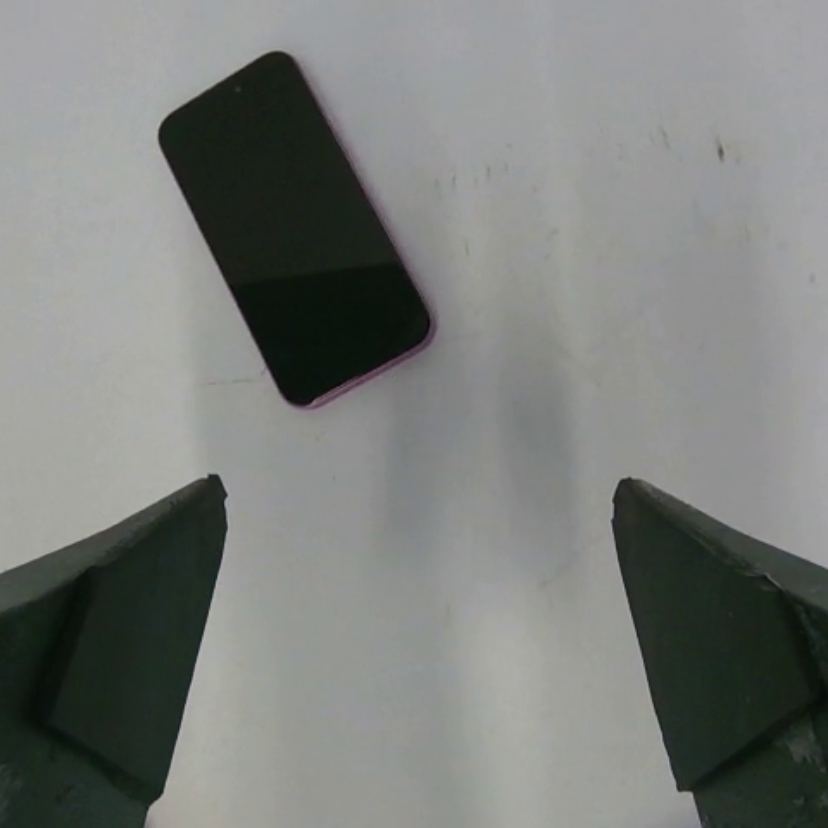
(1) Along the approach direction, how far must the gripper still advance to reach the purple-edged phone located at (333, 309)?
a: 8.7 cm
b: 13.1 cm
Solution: b
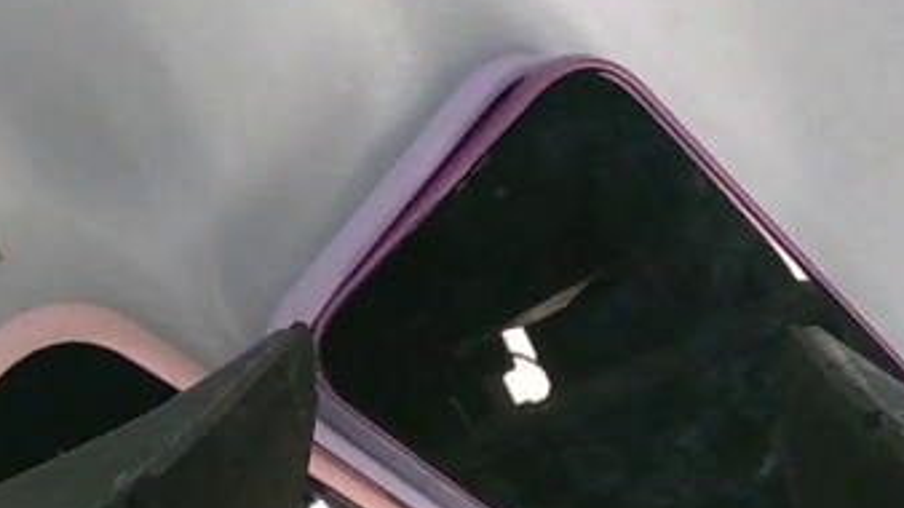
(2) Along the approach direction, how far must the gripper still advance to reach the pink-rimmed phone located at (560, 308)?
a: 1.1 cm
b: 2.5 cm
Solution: b
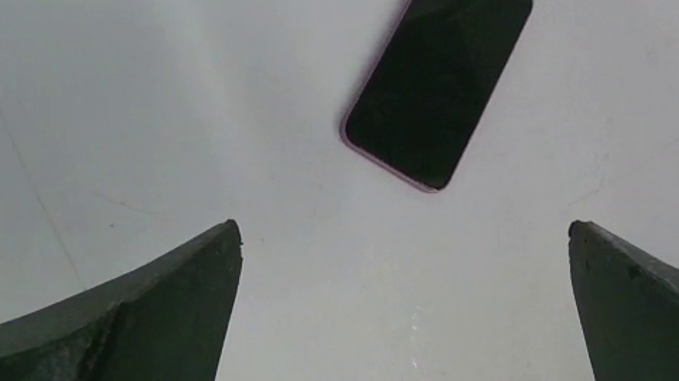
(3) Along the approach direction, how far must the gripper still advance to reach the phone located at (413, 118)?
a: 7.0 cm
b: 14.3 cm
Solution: b
